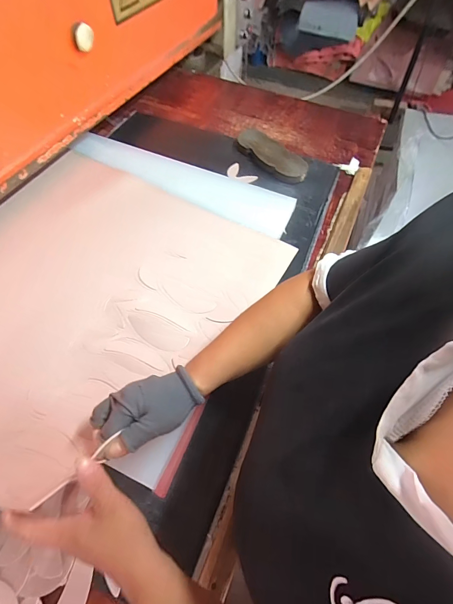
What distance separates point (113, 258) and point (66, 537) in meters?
0.424

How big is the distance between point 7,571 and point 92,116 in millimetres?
822

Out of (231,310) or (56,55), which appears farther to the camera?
(56,55)

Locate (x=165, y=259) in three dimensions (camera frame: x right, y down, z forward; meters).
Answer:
(-0.109, -0.077, 0.583)

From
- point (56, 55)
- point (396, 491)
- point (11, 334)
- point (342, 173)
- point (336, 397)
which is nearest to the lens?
point (396, 491)

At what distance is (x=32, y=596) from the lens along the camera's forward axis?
0.354m

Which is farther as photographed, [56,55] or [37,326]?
[56,55]

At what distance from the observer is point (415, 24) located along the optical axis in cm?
199.6

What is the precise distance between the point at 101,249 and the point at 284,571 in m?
0.546

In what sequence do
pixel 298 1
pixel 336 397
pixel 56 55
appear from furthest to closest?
pixel 298 1 → pixel 56 55 → pixel 336 397

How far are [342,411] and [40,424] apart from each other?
0.375 metres

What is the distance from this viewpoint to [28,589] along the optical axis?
35.5cm

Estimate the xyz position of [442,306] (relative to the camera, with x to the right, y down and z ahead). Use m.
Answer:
(0.146, 0.003, 0.219)

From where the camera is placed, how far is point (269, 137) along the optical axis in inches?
32.49

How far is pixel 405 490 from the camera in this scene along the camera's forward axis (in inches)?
6.65

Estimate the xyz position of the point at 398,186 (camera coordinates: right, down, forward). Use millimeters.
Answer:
(594, -399, 1115)

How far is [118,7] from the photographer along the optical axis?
716 millimetres

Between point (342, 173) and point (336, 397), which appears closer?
point (336, 397)

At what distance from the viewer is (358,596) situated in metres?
0.165

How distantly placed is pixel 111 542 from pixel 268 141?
829 millimetres

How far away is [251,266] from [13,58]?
21.69 inches

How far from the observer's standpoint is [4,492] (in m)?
0.343

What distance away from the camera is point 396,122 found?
185.2 cm
